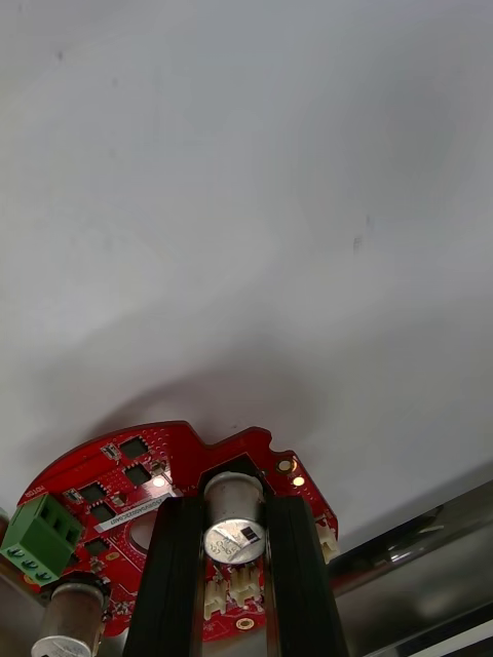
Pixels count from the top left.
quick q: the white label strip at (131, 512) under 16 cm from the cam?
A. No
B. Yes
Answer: B
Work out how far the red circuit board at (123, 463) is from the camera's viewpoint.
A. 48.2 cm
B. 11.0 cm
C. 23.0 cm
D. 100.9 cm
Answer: B
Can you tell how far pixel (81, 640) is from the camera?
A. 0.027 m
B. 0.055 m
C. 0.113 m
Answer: C
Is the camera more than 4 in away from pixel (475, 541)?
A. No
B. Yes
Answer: B
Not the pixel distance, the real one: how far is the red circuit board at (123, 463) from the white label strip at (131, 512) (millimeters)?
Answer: 18 mm
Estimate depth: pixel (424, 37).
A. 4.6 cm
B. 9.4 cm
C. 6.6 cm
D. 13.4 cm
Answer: B
